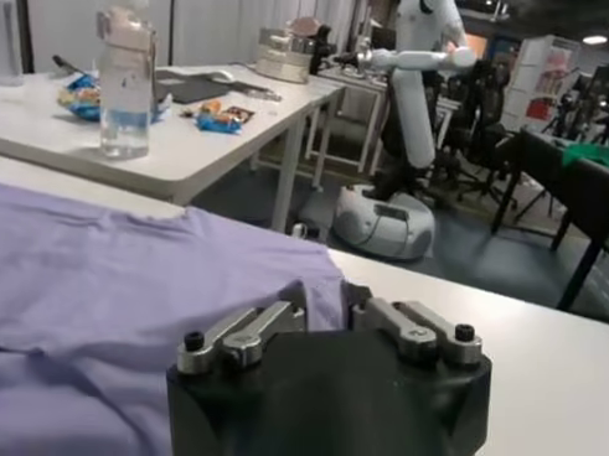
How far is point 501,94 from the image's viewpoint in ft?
11.399

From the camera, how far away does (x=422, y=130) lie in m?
2.007

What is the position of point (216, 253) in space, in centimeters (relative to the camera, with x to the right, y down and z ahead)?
(-9.1, 2.7, 43.5)

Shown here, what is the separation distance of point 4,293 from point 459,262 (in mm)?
2357

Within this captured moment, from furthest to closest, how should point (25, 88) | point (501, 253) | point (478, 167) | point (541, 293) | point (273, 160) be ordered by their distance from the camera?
point (478, 167) > point (273, 160) > point (501, 253) > point (541, 293) > point (25, 88)

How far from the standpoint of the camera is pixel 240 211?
2427 millimetres

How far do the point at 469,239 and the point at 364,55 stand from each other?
5.045ft

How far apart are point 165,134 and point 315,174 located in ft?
7.679

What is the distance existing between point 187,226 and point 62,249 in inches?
4.90

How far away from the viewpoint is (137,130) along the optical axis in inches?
24.77

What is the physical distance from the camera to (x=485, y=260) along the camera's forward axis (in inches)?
97.11

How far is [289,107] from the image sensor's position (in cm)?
139.7

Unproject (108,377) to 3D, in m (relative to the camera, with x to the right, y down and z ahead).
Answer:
(-0.126, 0.097, 0.272)

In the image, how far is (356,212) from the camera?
2116 millimetres

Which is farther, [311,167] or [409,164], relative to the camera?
[311,167]

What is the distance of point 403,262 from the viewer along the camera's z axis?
2240 millimetres

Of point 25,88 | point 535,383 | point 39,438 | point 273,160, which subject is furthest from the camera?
point 273,160

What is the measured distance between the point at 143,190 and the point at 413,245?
1712mm

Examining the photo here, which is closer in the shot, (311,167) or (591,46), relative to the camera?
(311,167)

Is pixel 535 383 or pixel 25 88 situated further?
pixel 25 88

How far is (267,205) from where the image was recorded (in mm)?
2596

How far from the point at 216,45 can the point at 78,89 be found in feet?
9.812

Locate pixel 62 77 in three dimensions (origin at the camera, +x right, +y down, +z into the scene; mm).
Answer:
(-606, -378, 1072)
